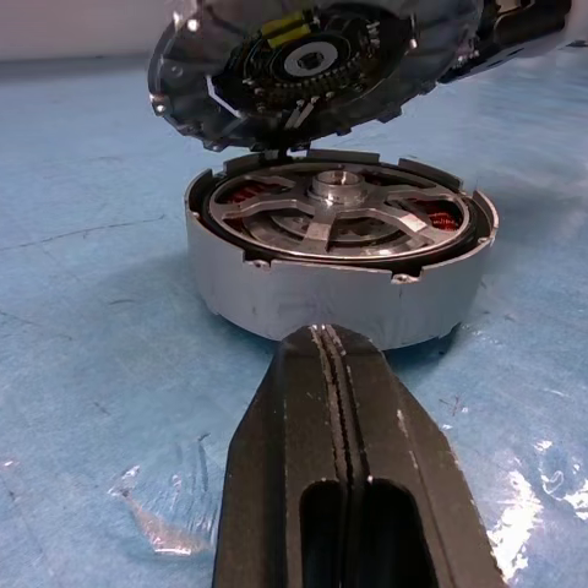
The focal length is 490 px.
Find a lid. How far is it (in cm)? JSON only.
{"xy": [255, 74], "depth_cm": 13.8}
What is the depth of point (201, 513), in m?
0.099
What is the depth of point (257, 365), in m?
0.136
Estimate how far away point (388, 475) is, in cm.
6.0
